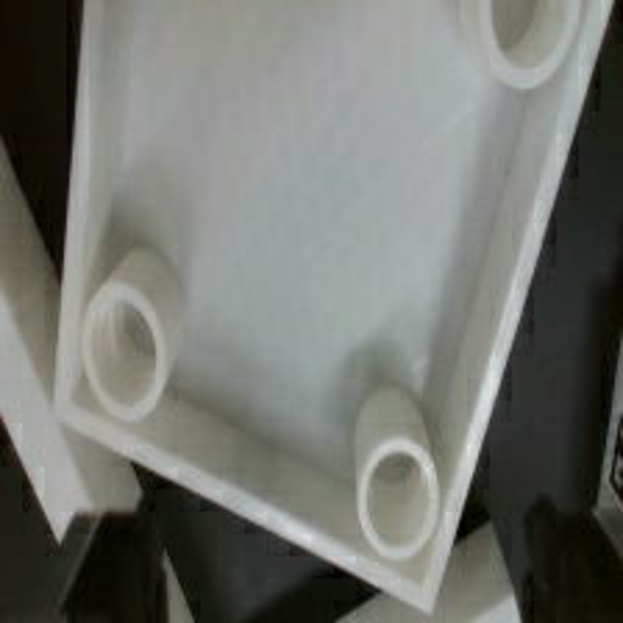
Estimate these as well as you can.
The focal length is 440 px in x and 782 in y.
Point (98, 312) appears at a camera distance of 0.17m.
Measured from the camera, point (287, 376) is 0.20m away.
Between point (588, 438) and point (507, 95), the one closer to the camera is point (507, 95).
